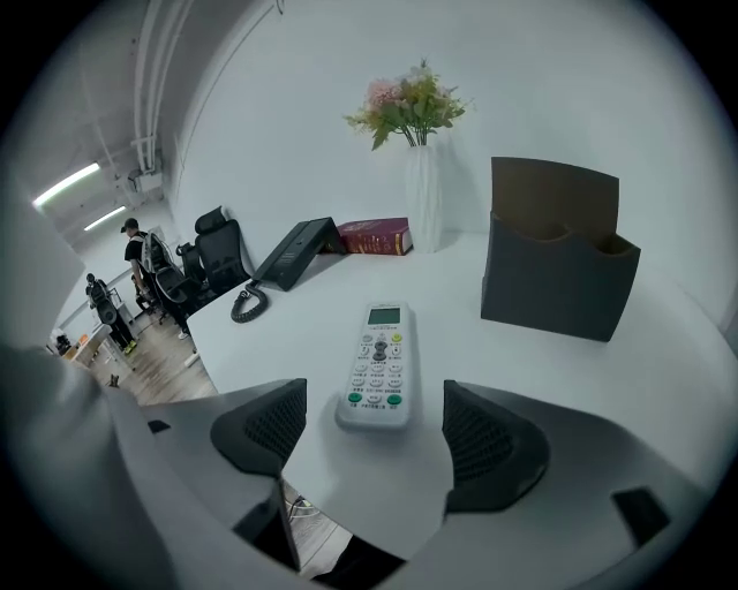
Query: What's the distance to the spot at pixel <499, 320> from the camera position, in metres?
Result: Its depth is about 0.157 metres.
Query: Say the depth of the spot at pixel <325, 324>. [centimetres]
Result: The spot at pixel <325, 324> sits about 20.7 centimetres away.
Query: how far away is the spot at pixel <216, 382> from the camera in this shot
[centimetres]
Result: Somewhere near 14.7 centimetres.
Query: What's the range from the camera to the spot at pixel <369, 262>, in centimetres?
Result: Close to 35.8 centimetres.
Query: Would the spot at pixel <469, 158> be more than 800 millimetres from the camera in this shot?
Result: Nope.
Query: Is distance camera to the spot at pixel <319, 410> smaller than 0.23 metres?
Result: Yep.
